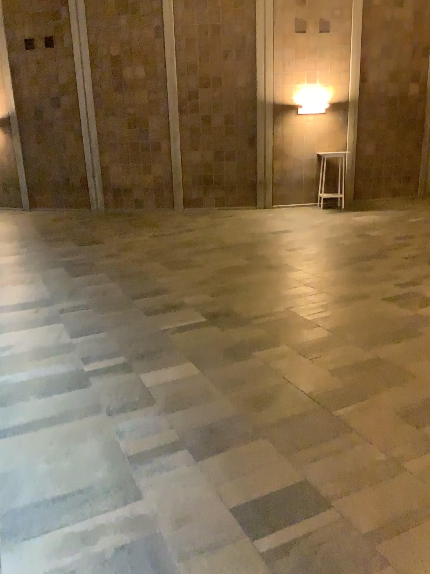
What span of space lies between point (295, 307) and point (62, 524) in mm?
2966

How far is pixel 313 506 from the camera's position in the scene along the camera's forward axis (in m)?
2.05

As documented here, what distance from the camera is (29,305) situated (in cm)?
478

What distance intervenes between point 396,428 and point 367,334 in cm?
136

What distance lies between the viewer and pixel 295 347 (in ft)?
11.9

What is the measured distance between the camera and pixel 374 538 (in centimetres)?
188

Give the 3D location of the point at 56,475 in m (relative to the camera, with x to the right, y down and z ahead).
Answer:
(-0.76, 0.94, 2.29)

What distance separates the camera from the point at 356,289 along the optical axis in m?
4.95

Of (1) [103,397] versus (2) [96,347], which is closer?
(1) [103,397]

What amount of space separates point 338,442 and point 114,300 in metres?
2.96

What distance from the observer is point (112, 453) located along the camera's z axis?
96.4 inches

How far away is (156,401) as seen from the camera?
2939 millimetres

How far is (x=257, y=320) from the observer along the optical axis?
4191 millimetres

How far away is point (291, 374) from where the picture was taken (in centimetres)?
322

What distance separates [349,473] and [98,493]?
117 cm

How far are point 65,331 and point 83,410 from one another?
1375 mm

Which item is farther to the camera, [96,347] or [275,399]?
[96,347]

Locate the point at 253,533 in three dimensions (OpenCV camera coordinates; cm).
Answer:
(16, 102, 192)

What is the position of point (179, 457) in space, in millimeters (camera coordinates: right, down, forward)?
(-176, 891, 2398)

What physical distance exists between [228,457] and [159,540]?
0.59 m
